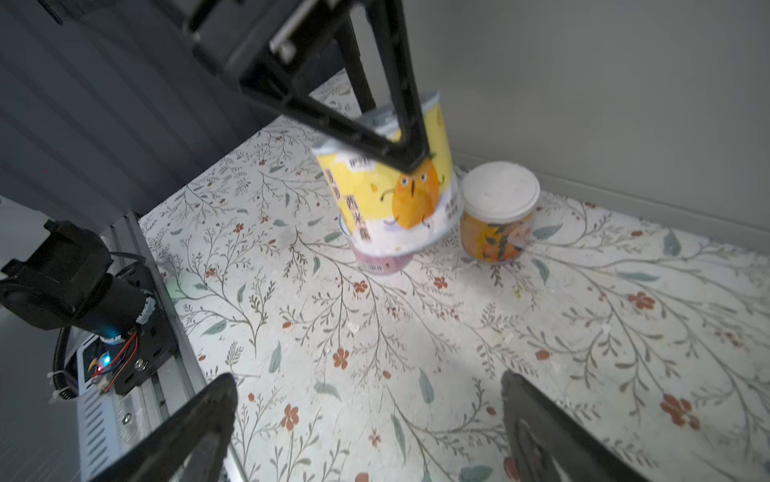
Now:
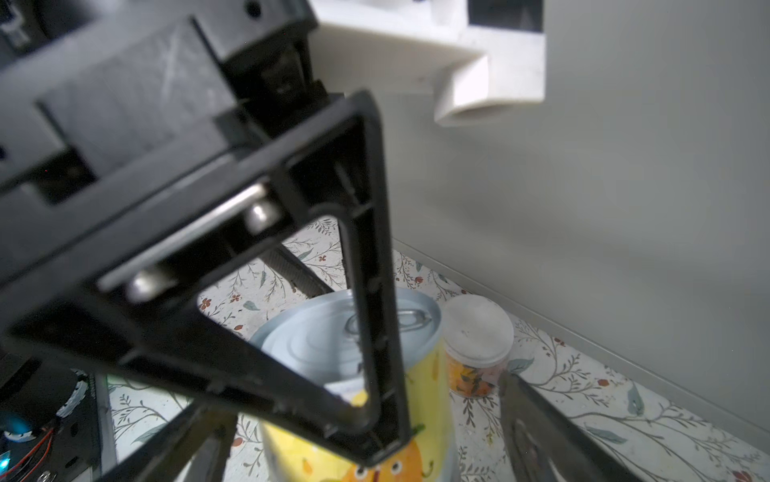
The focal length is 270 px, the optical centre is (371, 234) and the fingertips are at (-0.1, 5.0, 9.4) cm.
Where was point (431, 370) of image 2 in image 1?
[436, 119]
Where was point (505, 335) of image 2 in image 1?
[529, 189]
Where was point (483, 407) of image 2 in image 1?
[510, 270]
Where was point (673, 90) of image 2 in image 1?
out of view
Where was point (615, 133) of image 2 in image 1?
out of view
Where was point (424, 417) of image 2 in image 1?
[436, 148]
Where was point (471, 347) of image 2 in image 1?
[494, 205]
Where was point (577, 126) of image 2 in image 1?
out of view
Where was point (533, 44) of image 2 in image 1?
out of view
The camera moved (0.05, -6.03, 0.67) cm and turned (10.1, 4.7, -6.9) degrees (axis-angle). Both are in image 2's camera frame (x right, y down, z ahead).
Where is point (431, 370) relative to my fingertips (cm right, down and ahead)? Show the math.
Match in image 1: (436, 119)
Lens distortion: small, but non-square pixels can throw off triangulation
Estimated depth: about 8.3 cm
Right of the camera: about 1.9 cm
Down from the camera: about 3.9 cm
From the fingertips = (right, down, depth) - fingertips = (1.9, 3.9, 8.3) - (-0.1, 5.0, 9.4) = (2.0, -1.1, -1.1) cm
Between the fingers? maybe
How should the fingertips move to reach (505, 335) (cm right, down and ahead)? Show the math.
Match in image 1: (529, 189)
Lens distortion: small, but non-square pixels can throw off triangulation
Estimated depth: about 23.5 cm
Right of the camera: about 11.7 cm
Down from the camera: about 8.2 cm
From the fingertips = (right, down, depth) - fingertips = (11.7, 8.2, 23.5) - (-0.1, 5.0, 9.4) = (11.8, 3.2, 14.1) cm
Between the fingers? no
